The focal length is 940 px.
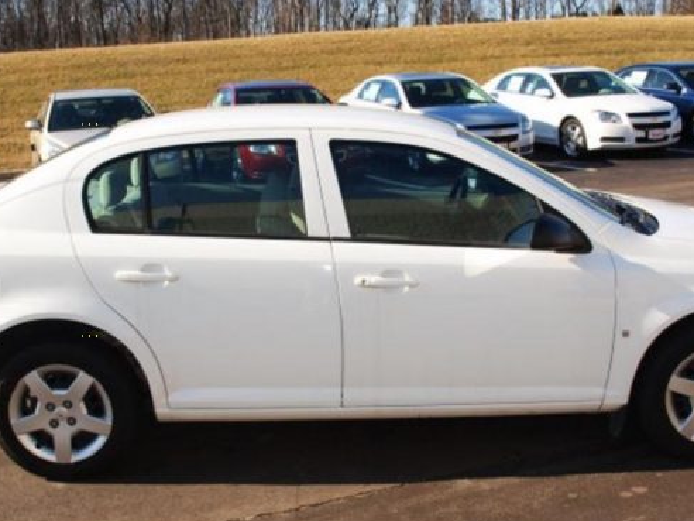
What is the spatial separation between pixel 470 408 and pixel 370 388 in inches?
18.2

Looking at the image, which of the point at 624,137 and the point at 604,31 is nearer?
the point at 624,137

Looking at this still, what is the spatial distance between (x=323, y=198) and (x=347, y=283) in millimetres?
395

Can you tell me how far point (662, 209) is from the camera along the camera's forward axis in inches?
194

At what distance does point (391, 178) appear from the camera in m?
4.16

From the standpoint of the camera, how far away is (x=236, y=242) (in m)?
4.08

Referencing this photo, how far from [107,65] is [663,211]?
42.0 m

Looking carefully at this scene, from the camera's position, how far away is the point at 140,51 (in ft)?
159

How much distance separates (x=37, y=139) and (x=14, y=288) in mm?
10501

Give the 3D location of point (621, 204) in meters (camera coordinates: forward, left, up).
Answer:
(4.94, -1.45, 0.30)

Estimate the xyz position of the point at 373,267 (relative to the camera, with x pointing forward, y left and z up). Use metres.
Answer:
(4.02, -0.11, -0.03)

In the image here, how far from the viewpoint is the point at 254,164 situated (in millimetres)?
4178

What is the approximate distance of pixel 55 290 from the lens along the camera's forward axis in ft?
13.4

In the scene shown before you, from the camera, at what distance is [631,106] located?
55.8ft

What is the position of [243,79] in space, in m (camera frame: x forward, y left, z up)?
(41.59, 4.57, 7.97)

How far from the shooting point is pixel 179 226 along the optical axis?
4136 mm

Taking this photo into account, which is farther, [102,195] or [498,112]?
[498,112]

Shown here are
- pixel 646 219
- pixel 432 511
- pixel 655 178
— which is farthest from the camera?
pixel 655 178

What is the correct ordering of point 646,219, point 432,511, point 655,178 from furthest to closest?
point 655,178 → point 646,219 → point 432,511

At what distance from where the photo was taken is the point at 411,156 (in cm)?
418

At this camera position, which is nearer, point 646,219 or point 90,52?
point 646,219

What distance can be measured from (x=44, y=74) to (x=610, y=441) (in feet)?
135

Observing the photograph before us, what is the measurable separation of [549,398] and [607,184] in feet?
34.4
